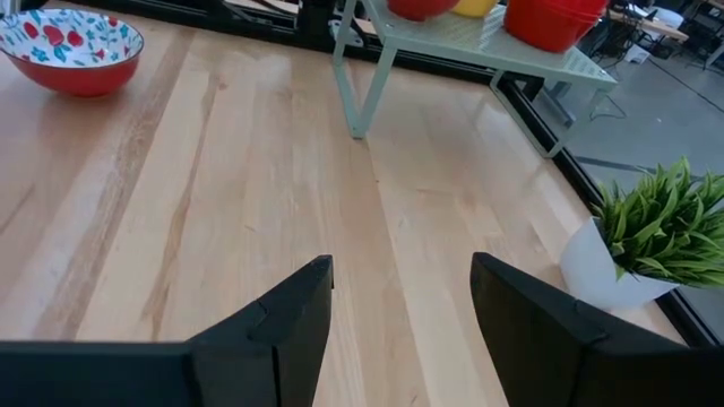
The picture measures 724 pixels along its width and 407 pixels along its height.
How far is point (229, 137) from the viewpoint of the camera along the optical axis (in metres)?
0.40

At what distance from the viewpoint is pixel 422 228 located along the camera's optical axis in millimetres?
380

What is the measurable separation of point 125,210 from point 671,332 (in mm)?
536

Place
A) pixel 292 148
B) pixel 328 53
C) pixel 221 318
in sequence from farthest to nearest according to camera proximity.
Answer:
pixel 328 53 > pixel 292 148 > pixel 221 318

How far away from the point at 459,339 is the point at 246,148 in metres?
0.28

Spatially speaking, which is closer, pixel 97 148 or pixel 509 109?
pixel 97 148

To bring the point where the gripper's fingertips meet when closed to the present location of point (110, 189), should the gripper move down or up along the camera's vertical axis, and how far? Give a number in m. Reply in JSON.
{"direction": "up", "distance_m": 0.033}

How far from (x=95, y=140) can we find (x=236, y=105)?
0.15 metres

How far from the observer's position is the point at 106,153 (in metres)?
0.34

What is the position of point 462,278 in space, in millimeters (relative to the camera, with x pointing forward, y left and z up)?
(348, -94, -69)

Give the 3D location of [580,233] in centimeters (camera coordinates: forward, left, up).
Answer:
(36.6, -22.0, -2.8)

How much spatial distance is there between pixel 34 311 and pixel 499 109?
64.5 centimetres

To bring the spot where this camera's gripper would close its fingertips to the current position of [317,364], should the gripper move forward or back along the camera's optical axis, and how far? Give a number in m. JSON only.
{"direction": "back", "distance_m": 0.023}

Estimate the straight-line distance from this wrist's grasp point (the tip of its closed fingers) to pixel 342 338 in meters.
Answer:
0.19

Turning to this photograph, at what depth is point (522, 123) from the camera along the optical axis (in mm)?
611

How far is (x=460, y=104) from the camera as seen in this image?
0.60 m

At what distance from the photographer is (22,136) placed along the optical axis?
32.7 cm

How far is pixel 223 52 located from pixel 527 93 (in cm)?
52.6

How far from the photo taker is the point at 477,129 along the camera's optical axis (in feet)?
1.84

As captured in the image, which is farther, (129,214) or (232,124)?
(232,124)

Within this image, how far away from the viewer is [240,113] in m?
0.43

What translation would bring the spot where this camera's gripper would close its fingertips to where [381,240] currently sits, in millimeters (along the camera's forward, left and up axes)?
(246, -7, -15)

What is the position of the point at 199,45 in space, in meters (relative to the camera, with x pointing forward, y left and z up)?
(0.515, 0.233, 0.228)

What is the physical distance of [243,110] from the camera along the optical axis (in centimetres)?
43.7

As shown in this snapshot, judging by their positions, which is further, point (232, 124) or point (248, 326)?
point (232, 124)

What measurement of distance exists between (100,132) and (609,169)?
2.85m

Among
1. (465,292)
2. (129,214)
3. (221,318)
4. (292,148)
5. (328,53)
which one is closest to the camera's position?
(221,318)
